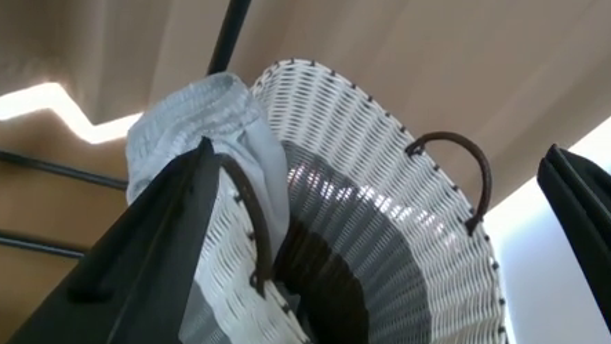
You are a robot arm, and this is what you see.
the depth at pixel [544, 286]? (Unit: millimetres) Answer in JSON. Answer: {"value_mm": 926}
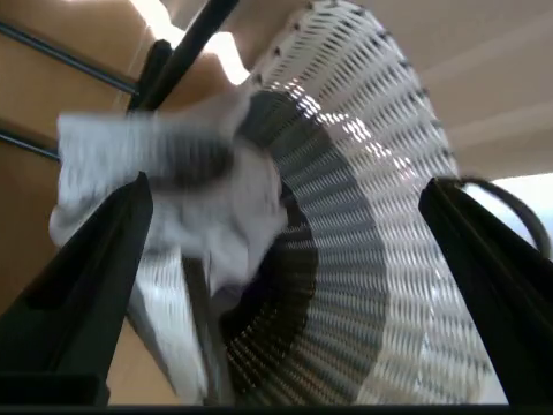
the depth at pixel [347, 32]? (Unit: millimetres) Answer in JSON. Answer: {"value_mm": 401}
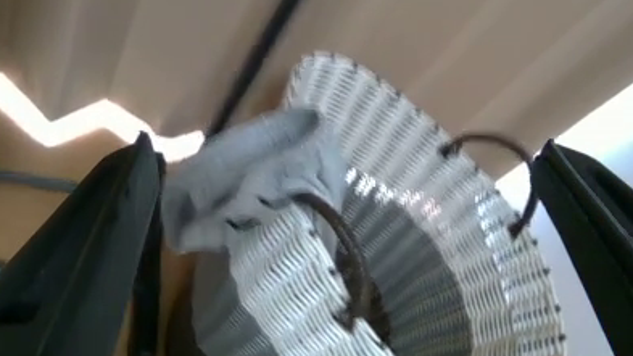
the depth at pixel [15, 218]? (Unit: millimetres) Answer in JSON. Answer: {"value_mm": 794}
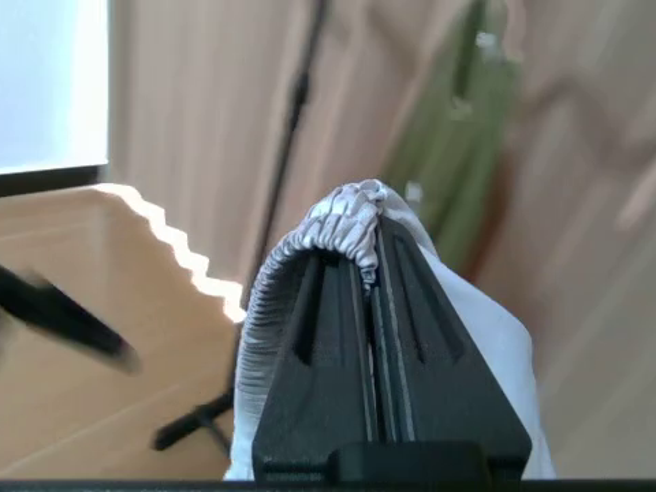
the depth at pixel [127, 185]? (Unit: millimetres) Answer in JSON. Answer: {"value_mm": 1618}
